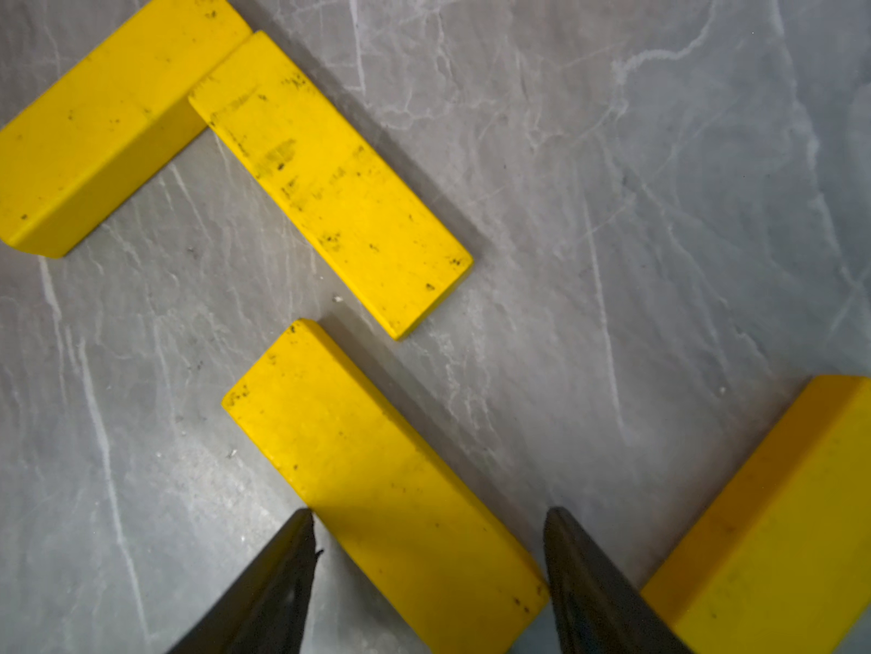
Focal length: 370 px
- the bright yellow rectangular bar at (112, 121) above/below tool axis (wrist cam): Up by 88 millimetres
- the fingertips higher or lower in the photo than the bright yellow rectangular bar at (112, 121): Lower
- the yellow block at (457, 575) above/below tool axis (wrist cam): Down by 4 millimetres
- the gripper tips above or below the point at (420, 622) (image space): Above
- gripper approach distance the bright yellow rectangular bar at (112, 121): 55 millimetres
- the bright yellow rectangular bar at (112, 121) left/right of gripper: Left
